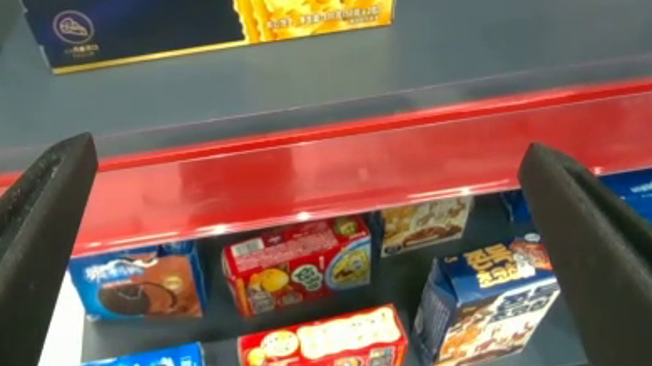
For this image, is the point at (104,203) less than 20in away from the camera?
yep

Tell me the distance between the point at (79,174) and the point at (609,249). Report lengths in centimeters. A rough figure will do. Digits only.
10

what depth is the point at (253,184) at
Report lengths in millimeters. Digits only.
195

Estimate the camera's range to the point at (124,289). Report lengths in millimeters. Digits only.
476

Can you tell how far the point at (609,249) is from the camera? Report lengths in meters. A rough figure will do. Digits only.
0.10

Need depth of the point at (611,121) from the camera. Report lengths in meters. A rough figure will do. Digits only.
0.22

